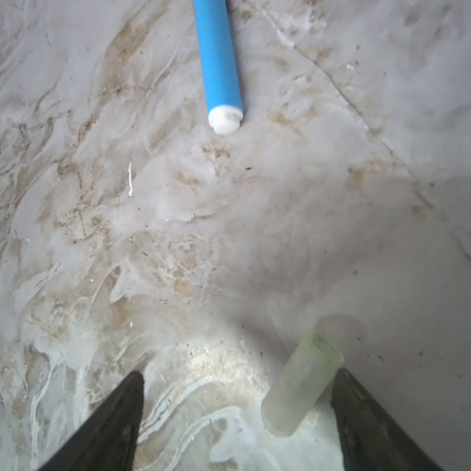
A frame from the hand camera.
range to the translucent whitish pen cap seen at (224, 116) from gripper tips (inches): 3.9
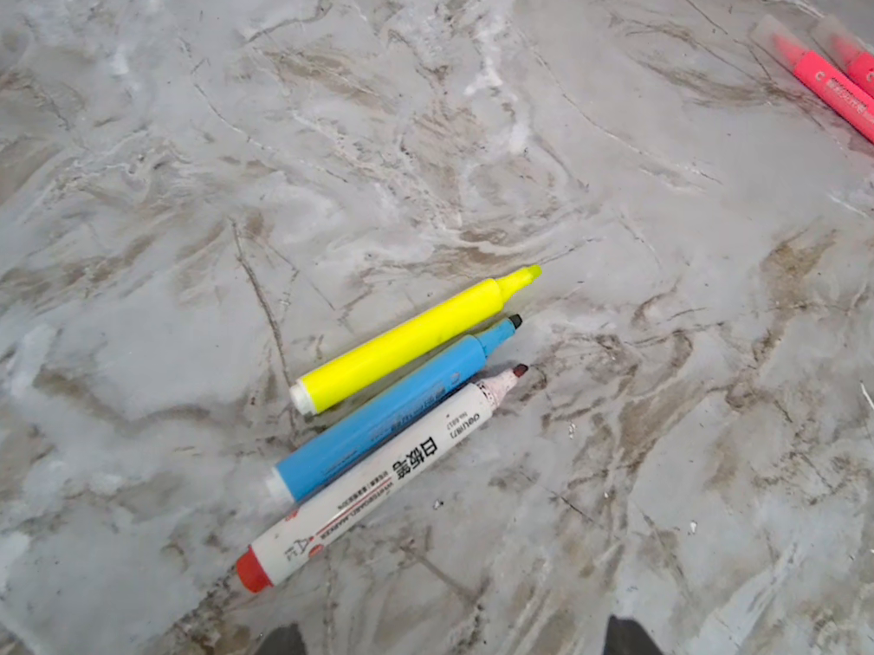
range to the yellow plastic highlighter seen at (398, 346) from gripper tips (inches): 6.1
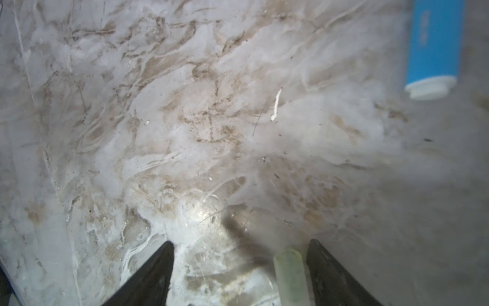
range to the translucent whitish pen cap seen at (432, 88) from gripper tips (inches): 4.5
